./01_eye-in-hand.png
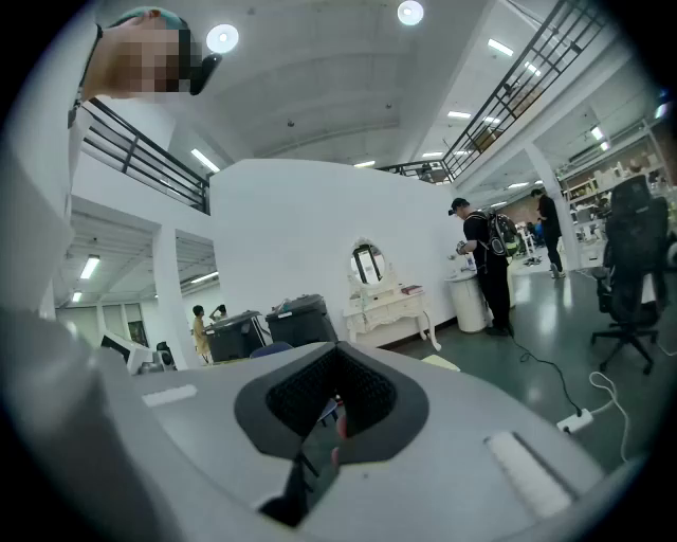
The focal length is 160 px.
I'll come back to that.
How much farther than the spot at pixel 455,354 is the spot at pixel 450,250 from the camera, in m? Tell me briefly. 0.76 meters behind.
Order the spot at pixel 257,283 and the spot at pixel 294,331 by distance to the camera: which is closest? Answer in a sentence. That's the spot at pixel 294,331.
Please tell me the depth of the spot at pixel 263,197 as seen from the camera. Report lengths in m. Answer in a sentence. The depth is 2.30 meters.
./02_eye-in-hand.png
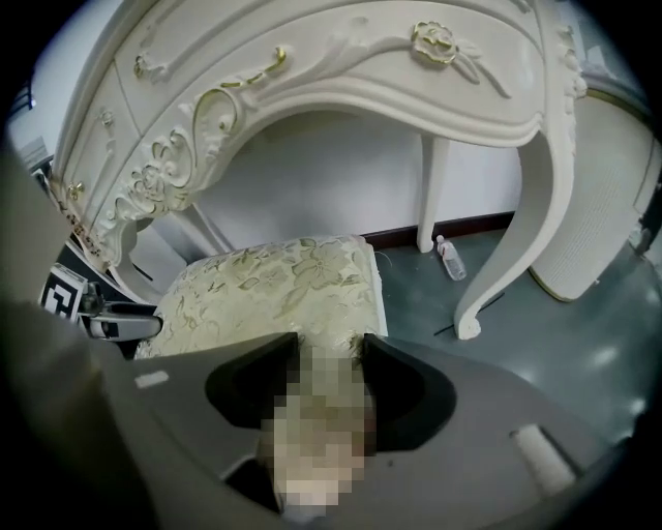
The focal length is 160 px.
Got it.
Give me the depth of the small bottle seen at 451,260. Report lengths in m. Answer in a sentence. The depth is 0.56 meters.
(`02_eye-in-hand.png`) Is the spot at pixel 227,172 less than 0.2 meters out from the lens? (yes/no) No
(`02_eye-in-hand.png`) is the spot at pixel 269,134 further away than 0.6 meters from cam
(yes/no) No
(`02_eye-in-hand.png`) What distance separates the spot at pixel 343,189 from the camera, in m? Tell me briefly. Close to 0.53 meters.
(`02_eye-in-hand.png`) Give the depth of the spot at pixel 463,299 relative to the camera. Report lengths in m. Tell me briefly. Somewhere near 0.32 meters.
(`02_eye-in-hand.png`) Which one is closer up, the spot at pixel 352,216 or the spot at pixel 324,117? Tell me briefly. the spot at pixel 324,117
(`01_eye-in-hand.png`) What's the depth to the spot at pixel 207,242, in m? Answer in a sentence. The camera is 2.32 meters from the spot at pixel 207,242.
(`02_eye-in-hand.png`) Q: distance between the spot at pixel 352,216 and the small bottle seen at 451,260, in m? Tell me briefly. Looks like 0.45 meters.
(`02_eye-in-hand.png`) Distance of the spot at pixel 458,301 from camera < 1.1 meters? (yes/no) Yes
